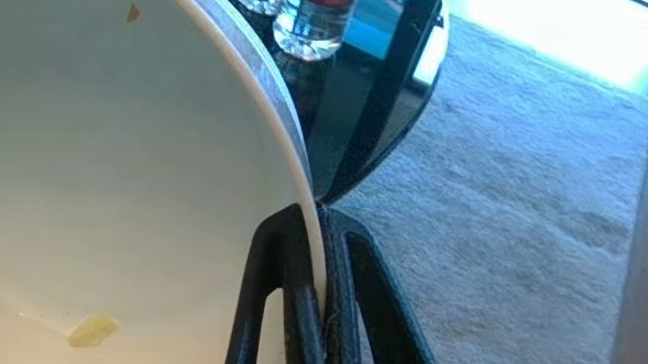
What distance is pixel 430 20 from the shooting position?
753 mm

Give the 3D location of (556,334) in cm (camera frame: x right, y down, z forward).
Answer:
(34.8, 23.3, 108.9)

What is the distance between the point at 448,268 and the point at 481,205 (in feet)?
0.560

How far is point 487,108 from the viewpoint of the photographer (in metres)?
1.436

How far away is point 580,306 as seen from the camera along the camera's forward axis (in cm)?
114.3

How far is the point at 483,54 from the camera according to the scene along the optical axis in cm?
155.6

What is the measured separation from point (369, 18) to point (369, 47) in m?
0.052

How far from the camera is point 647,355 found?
3.655 ft

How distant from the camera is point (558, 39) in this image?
1.671 metres

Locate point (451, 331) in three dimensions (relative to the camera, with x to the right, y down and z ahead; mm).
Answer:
(184, 220, 1039)

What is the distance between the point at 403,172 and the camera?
4.098 feet

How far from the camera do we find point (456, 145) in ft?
4.380

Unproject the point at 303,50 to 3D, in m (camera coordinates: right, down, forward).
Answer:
(-0.021, -0.117, 0.650)

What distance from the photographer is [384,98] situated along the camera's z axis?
0.650m

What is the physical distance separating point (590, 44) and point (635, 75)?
0.119 meters

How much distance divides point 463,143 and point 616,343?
1.446 feet
